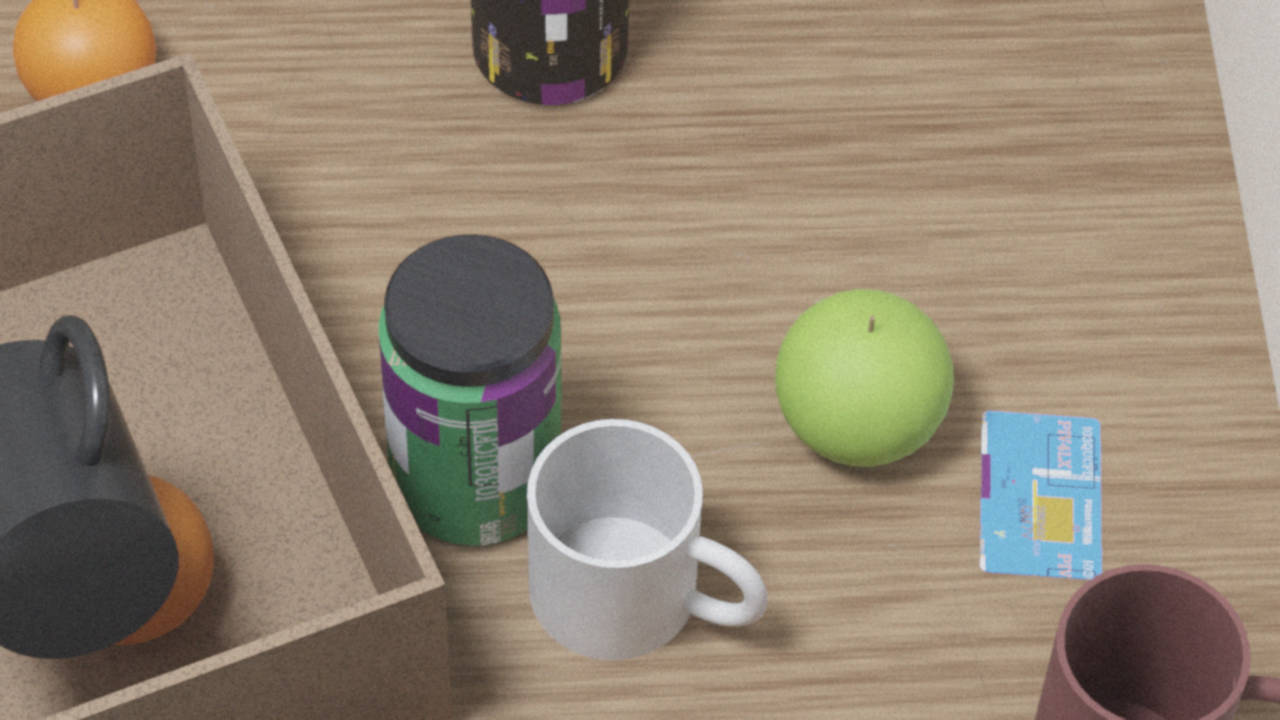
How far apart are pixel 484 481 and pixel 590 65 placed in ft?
0.858

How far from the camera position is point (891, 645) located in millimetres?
1446

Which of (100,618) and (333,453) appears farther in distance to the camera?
(333,453)

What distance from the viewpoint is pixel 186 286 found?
154.4 cm

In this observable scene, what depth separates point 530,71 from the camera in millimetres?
1587

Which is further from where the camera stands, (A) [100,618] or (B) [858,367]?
(B) [858,367]

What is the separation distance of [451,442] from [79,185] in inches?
9.28

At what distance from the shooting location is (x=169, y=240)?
1559 millimetres

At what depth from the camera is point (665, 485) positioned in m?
1.437

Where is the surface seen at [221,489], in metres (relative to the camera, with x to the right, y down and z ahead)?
(-0.188, 0.058, 1.481)

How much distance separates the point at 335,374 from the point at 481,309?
0.220 feet

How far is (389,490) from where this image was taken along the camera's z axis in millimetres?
1344

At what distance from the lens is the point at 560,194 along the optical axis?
1.583 metres

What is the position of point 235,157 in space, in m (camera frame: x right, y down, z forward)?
(-0.177, -0.088, 1.440)

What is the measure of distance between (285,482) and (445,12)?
0.943ft

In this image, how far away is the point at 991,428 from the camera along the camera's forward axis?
4.956 ft

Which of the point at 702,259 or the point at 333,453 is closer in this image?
the point at 333,453
